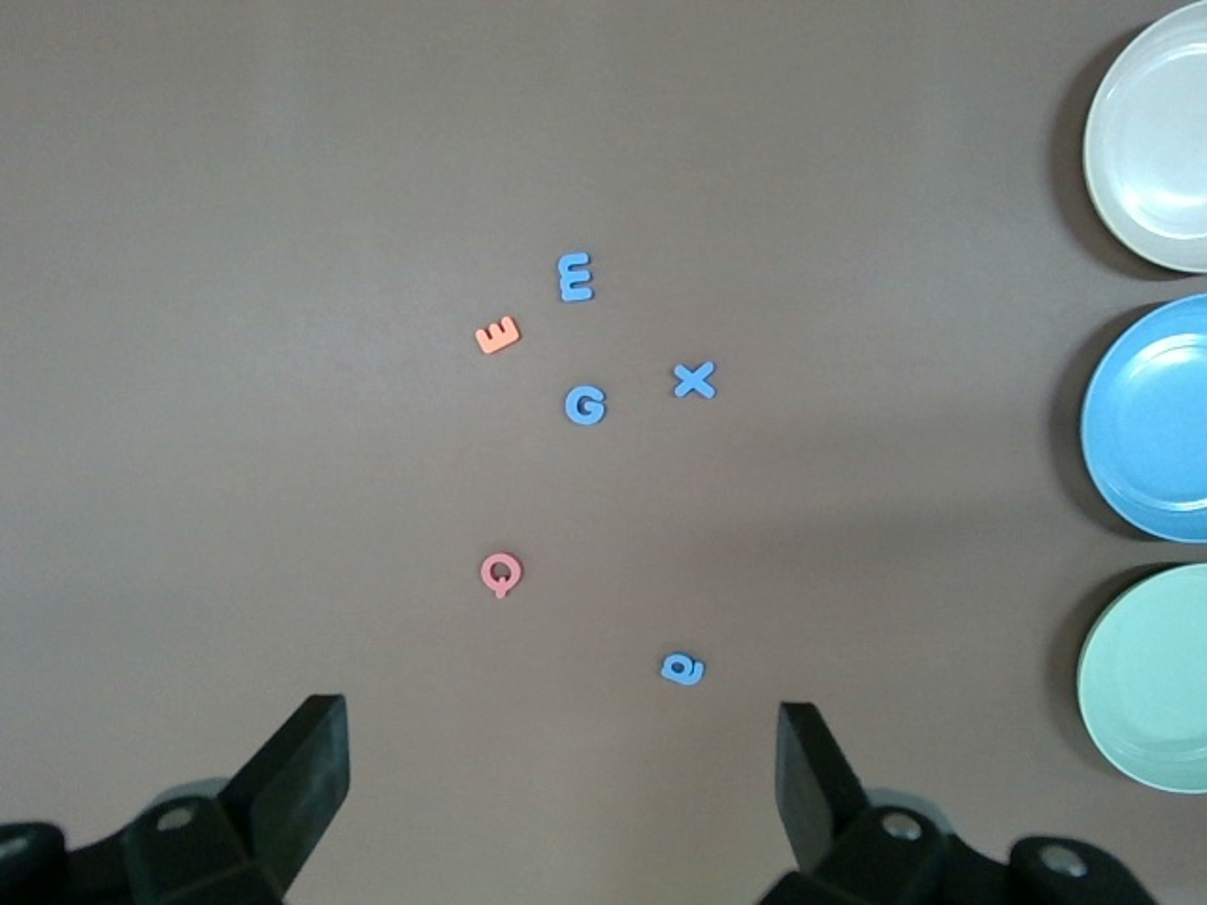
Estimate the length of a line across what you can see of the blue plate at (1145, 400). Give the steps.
Physical size ≈ 16.9 cm
Edge pixels: (1143, 317), (1143, 528)
Size in pixels = 528 - 317 = 211 px
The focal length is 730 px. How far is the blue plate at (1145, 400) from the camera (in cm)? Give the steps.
Distance = focal length × physical size / size in pixels = 730 × 16.9 / 211 = 58.5 cm
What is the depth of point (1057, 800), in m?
0.637
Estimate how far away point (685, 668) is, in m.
0.624
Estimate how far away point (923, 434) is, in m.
0.601
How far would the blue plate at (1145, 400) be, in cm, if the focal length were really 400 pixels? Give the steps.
Distance = focal length × physical size / size in pixels = 400 × 16.9 / 211 = 32.0 cm
